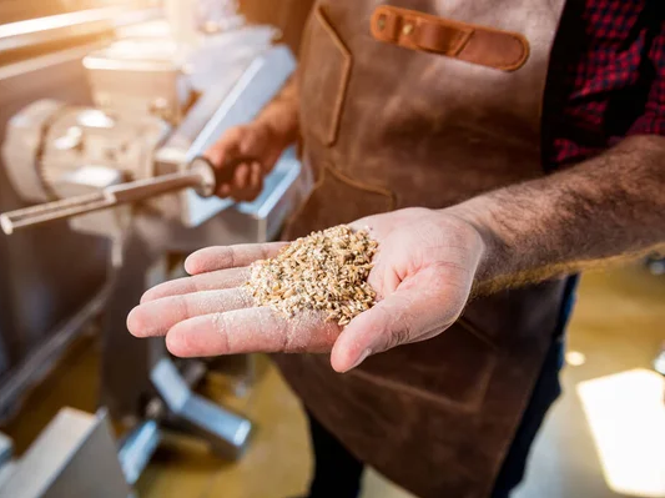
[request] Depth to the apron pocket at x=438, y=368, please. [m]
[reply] It's roughly 0.469 m from the lens.
